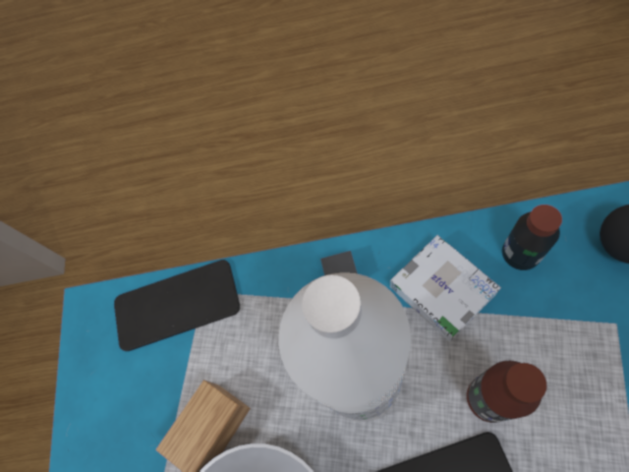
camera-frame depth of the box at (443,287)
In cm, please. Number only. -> 52.4
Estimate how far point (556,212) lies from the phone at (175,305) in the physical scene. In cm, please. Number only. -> 44.2
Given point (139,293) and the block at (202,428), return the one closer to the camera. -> block at (202,428)
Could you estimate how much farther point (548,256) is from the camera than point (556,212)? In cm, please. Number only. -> 7.9
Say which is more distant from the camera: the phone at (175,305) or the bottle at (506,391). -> phone
